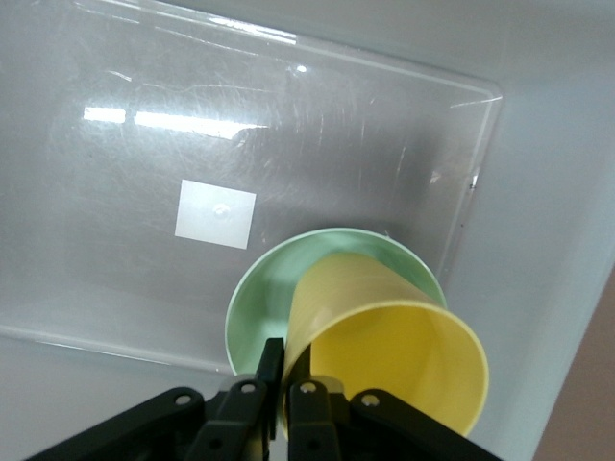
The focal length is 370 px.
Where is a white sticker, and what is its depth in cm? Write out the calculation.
Location: (214, 215)
Edges: (179, 207), (251, 221)
Size in the image = sqrt((251 - 179)**2 + (221 - 207)**2) = 73 px
Physical size ~ 4.5 cm
Depth = focal length * physical size / size in the image = 370 * 4.5 / 73 = 22.8 cm
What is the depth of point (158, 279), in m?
0.237
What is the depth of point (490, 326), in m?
0.254
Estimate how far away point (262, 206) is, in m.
0.228
